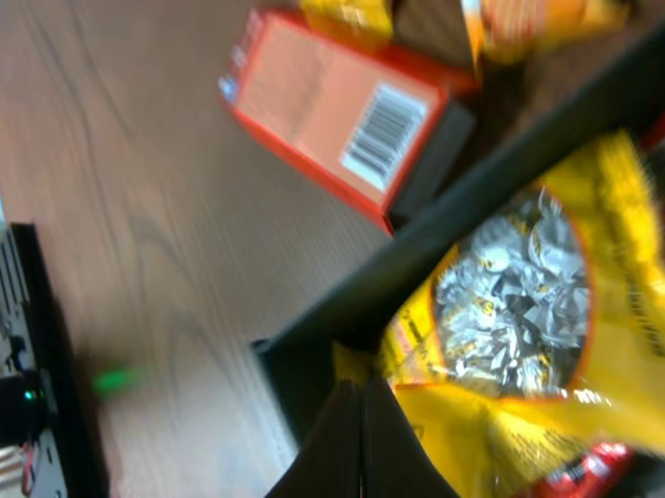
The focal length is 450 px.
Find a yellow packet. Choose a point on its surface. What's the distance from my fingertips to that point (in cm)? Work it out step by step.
Where the fingertips would meet: at (353, 411), depth ≈ 9.5 cm
Yellow packet: at (514, 26), depth ≈ 18.8 cm
Ahead = object depth − fingertip depth = 18.8 − 9.5 = 9.3 cm
Right of the fingertips ≈ 6.8 cm
Down from the fingertips ≈ -12.8 cm
Distance = √(ahead² + right² + down²) = √(9.3² + 6.8² + (-12.8)²) = 17.2 cm
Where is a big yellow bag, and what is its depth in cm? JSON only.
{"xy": [554, 350], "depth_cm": 13.6}
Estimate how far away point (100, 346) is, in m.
0.409
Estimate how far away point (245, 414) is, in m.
0.297
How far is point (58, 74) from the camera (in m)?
0.493
